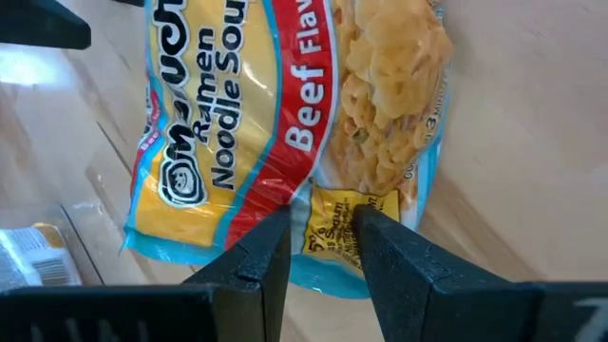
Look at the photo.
(1) Measure pixel [312, 75] to the spot at [286, 142], straight line. Answer in inches. Roughly is fine.
Solution: 1
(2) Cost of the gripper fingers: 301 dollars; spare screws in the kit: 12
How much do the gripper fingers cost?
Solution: 301 dollars
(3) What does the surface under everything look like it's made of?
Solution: Wood
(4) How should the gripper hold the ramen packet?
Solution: Gently, so the noodles don't get crushed
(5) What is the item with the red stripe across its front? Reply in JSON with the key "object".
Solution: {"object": "packet of ramen noodle soup"}
